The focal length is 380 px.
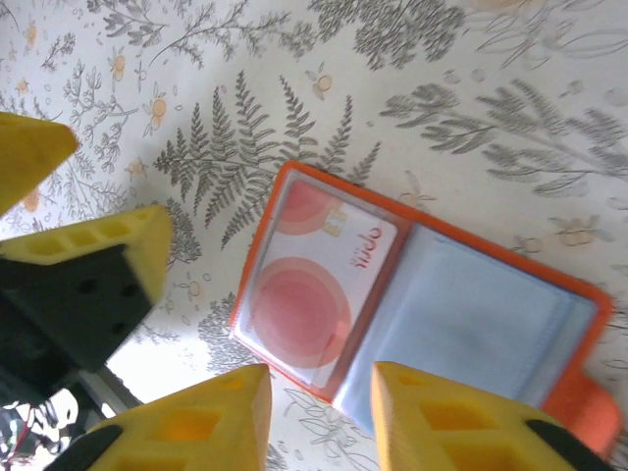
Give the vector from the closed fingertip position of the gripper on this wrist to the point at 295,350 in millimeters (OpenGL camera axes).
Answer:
(-11, -20, -92)

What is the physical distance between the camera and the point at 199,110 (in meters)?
0.234

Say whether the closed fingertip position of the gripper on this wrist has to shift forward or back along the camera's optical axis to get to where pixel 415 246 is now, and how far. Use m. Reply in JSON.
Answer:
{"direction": "forward", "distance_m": 0.069}

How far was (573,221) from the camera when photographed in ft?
0.457

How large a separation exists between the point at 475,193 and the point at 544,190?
0.080 feet

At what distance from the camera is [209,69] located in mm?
230

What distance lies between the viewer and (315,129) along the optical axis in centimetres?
19.4

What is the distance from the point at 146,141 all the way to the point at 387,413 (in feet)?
0.807

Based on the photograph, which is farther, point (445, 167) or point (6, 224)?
point (6, 224)

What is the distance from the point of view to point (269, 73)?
207 mm

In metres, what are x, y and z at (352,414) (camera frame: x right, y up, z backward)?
(0.016, -0.082, -0.174)

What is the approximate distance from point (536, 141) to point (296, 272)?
114mm

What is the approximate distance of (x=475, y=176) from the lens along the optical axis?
15.6cm

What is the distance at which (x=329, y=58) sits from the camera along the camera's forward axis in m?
0.189

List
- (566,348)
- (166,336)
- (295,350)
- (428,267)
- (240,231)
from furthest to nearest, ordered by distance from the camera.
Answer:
(166,336) > (240,231) > (295,350) > (428,267) > (566,348)

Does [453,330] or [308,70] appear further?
[308,70]

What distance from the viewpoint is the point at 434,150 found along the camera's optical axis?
0.539 ft

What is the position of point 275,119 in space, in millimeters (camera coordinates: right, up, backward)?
(-22, 62, -206)

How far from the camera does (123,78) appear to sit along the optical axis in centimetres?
27.2

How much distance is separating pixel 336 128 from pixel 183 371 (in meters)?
0.181

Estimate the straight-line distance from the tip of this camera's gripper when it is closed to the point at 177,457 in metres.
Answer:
0.041

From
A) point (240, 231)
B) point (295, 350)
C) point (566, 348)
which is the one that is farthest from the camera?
point (240, 231)

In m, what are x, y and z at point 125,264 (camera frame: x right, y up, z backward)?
(-0.070, -0.011, -0.139)

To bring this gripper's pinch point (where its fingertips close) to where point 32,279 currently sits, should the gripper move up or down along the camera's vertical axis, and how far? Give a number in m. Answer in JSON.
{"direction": "up", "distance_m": 0.022}

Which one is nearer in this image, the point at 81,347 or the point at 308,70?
the point at 81,347

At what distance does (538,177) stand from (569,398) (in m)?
0.083

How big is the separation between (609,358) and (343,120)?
0.473 ft
